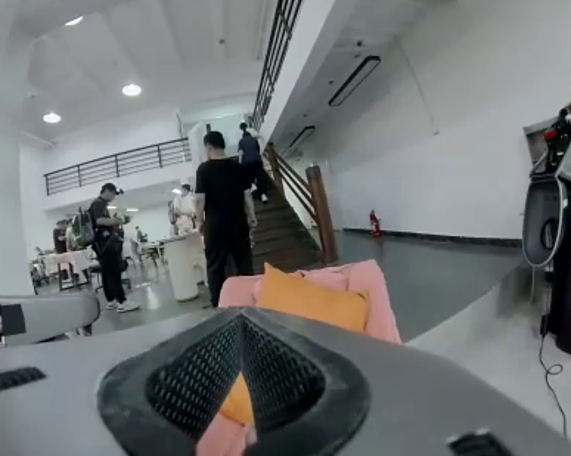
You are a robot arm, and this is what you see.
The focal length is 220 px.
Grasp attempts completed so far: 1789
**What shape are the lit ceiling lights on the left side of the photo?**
They look round.

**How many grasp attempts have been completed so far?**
1789 grasp attempts

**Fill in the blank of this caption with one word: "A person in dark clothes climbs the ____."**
Stairs

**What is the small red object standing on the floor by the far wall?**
It looks like a fire extinguisher.

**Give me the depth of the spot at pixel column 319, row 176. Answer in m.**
2.88 m

